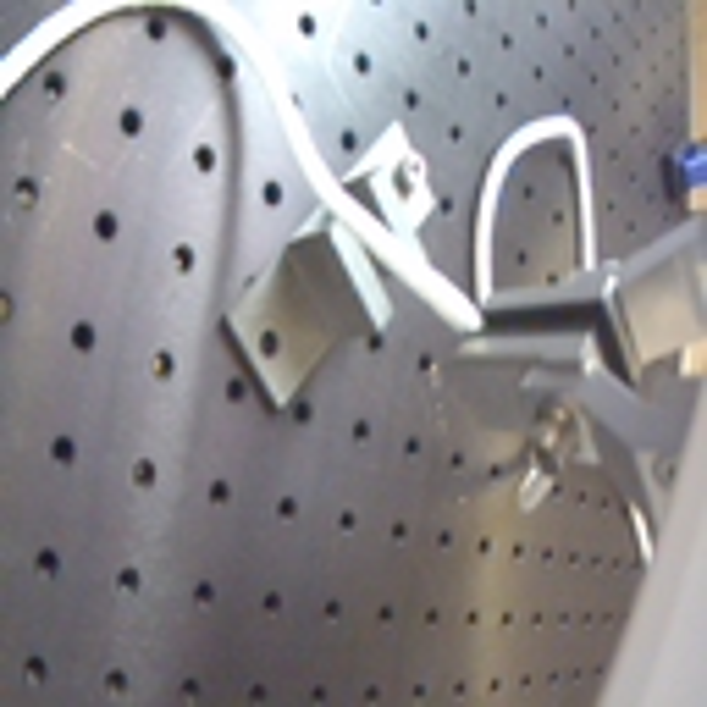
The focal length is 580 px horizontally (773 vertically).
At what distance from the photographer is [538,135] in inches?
9.99

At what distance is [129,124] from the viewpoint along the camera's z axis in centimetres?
17.0

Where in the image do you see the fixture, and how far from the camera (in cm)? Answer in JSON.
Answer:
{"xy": [301, 306], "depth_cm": 18.7}

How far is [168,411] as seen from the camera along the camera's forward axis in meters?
0.17

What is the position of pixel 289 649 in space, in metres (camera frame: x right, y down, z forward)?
(-0.024, 0.076, 0.191)

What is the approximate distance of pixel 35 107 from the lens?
139 millimetres

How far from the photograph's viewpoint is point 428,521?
8.89 inches

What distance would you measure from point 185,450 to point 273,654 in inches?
2.46

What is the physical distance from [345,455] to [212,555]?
0.05 meters

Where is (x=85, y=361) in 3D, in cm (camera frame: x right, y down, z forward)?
(-7.6, 0.1, 15.1)

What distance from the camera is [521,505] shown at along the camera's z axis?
0.26 meters

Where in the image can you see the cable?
(417,273)

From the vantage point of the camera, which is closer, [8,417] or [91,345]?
[8,417]

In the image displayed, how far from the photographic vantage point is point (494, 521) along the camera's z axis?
0.25 meters

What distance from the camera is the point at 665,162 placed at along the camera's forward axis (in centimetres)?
34.8

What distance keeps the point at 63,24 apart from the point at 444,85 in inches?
5.83

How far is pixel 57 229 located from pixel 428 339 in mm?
137

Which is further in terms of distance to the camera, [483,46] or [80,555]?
[483,46]

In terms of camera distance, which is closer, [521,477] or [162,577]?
[162,577]
